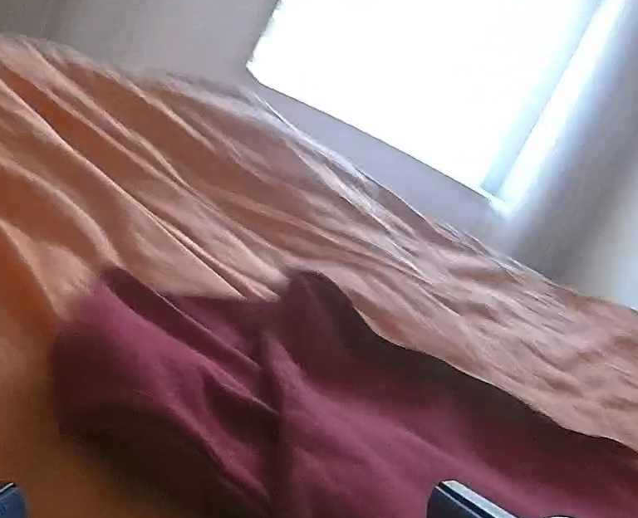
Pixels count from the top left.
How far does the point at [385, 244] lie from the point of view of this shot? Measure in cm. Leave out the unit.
74.7
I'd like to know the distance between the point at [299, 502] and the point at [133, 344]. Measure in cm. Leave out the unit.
8.5
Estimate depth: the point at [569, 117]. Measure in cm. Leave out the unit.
279.8
